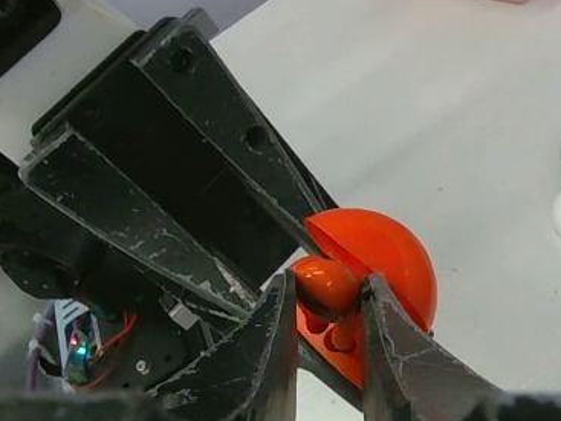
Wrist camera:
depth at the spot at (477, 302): 37 cm
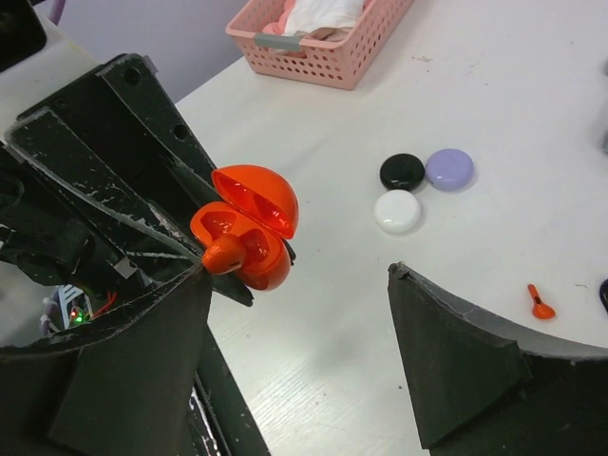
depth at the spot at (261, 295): 41 cm
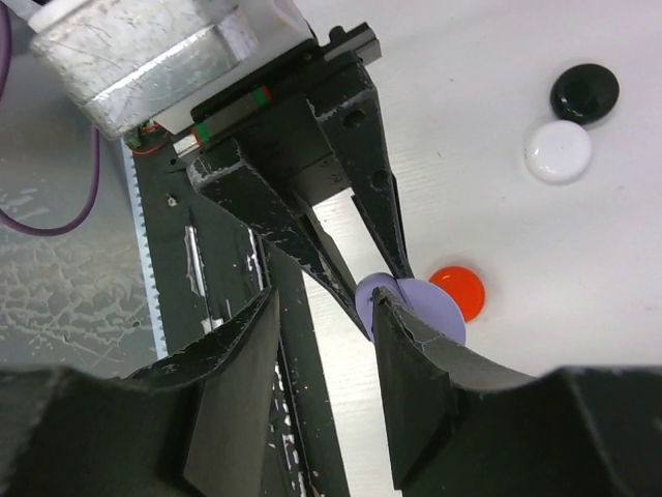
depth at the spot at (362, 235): 37 cm
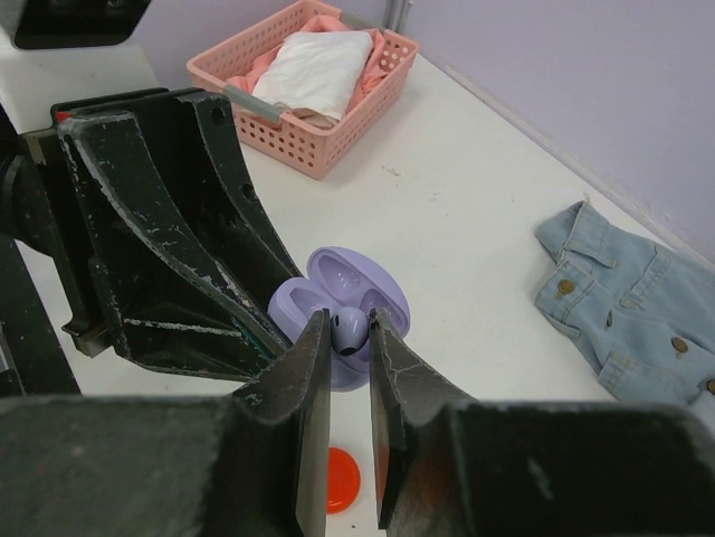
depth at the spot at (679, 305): 50 cm
